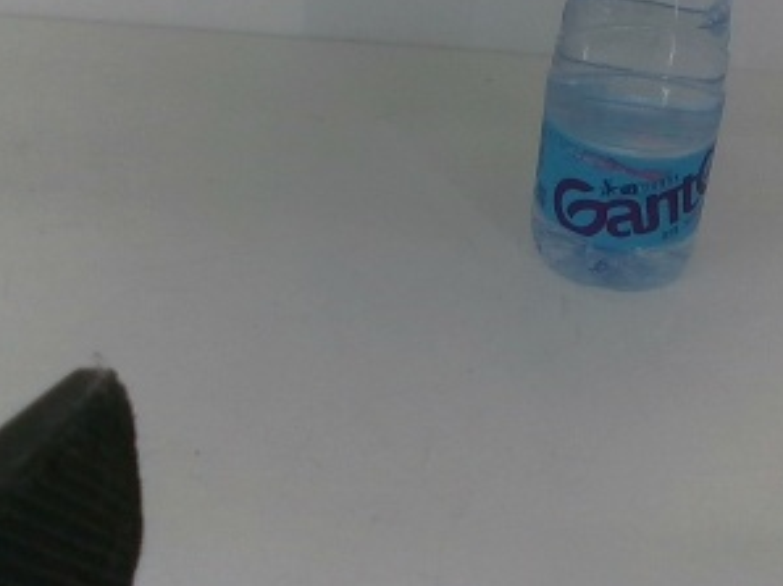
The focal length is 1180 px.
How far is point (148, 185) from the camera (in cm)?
48.9
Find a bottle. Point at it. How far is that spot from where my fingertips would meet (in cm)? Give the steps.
Where the fingertips would meet: pixel (494, 469), depth ≈ 11.9 cm
Bottle: pixel (634, 64), depth ≈ 40.7 cm
Forward = object depth - fingertip depth = 40.7 - 11.9 = 28.8 cm
Right of the fingertips ≈ 6.6 cm
Down from the fingertips ≈ -6.1 cm
Distance = √(forward² + right² + down²) = √(28.8² + 6.6² + (-6.1)²) = 30.2 cm
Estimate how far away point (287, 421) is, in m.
0.368
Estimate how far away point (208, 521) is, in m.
0.330
